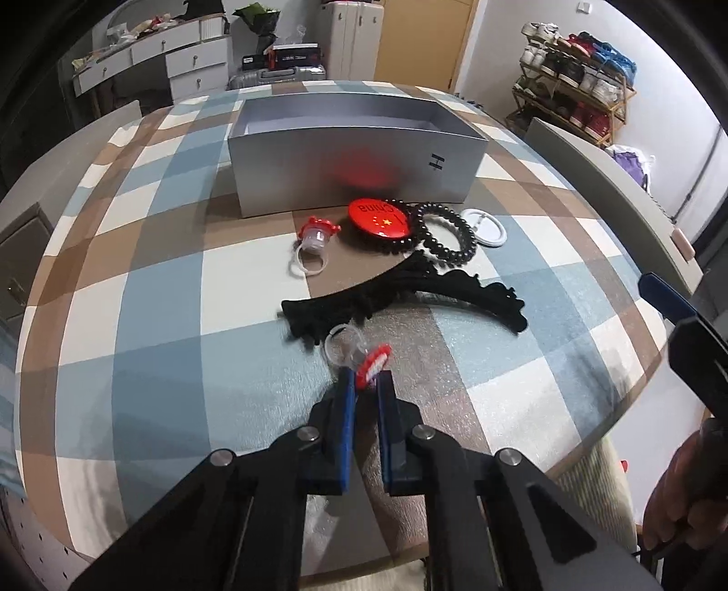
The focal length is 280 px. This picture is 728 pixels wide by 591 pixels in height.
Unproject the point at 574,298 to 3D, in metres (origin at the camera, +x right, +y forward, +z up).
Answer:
(0.172, 0.183, 0.010)

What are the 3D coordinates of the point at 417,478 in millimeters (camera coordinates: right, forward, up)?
(14, 65, -46)

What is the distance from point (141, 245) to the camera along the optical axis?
0.158 m

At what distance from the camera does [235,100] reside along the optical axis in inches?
13.55

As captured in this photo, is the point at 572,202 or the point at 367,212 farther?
the point at 572,202

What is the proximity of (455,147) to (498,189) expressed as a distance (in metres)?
0.112

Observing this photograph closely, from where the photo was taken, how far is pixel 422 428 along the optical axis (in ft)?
0.261

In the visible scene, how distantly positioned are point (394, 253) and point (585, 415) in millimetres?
169

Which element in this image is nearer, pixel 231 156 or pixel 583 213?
pixel 231 156

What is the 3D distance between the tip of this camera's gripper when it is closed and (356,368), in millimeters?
9

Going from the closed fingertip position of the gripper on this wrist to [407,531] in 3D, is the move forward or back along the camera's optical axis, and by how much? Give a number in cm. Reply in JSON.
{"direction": "back", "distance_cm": 3.7}

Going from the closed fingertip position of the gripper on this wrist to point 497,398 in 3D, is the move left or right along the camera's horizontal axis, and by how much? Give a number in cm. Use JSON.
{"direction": "right", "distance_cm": 7.1}

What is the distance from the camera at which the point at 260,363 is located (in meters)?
0.129

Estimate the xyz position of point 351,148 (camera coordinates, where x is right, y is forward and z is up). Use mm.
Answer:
(-8, 157, 103)

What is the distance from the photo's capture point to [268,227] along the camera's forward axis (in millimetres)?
177

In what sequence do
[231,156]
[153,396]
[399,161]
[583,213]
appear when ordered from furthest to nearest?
[583,213] → [399,161] → [231,156] → [153,396]

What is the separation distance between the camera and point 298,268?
16.2 centimetres

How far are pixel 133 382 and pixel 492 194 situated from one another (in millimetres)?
325

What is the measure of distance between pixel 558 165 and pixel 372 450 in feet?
1.725

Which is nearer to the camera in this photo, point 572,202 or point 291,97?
point 291,97

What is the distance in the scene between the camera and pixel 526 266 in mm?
192

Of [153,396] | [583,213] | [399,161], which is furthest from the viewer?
[583,213]

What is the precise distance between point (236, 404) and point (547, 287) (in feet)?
0.725

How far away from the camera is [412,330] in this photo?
149 millimetres

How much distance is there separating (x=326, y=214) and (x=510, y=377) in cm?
16.1

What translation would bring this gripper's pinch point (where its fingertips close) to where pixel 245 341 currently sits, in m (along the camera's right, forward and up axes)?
(-0.061, 0.003, 0.019)

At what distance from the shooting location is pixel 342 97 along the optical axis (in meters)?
0.196
